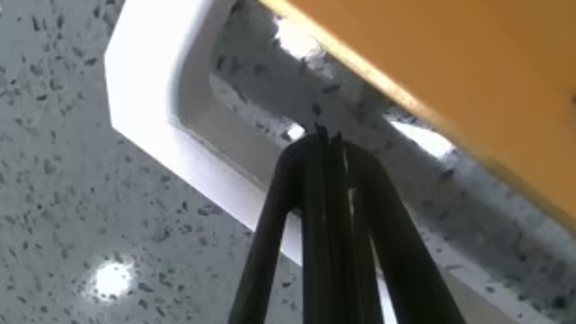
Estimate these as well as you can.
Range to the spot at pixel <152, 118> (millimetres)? Approx. 135 mm.
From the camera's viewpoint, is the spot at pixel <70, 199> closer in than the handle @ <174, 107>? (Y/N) N.
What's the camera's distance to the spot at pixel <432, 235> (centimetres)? Approx. 15.1 cm.
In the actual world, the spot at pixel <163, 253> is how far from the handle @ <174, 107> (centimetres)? Approx. 6.4 cm.
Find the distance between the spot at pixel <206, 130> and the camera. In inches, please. Approx. 5.4 in.
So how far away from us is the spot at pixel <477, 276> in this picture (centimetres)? Approx. 15.2 cm.
